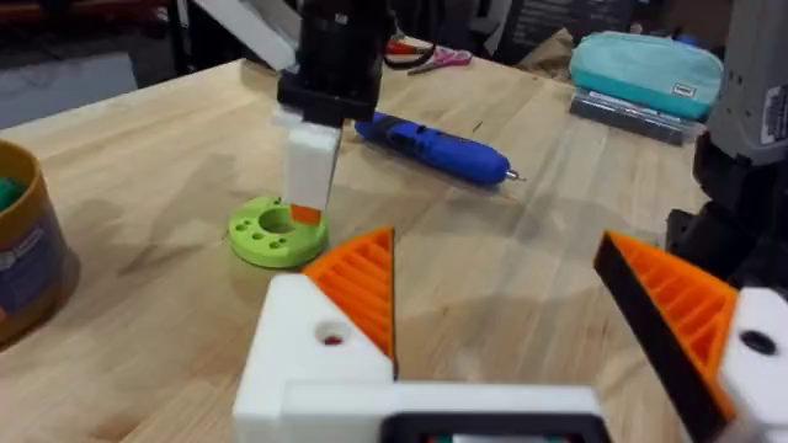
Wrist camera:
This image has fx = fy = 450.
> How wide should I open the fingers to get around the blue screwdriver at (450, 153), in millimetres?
Maybe 41mm.
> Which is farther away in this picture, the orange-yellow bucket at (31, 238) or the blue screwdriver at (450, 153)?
The blue screwdriver.
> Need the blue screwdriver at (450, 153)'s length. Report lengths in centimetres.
Best guess, 22.8cm.
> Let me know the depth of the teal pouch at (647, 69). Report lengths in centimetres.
Around 73.6cm.
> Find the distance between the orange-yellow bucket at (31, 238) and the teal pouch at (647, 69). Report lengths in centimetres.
My estimate is 83.4cm.
